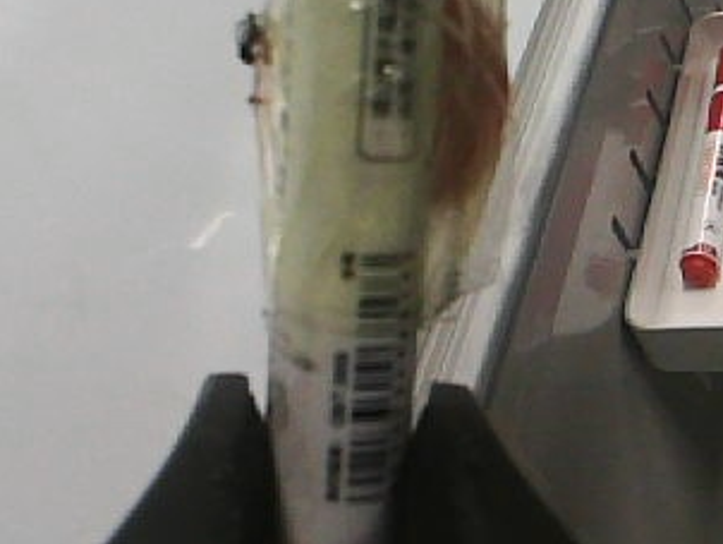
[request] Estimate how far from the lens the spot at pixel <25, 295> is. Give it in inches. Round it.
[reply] 10 inches.
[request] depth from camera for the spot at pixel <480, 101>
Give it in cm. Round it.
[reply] 11 centimeters.
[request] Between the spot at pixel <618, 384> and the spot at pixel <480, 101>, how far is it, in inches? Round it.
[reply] 14 inches.
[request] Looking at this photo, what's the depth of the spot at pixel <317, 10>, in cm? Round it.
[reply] 9 centimeters.
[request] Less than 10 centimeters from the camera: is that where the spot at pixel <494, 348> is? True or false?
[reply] False.
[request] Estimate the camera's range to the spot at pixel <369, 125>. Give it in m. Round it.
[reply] 0.09 meters.
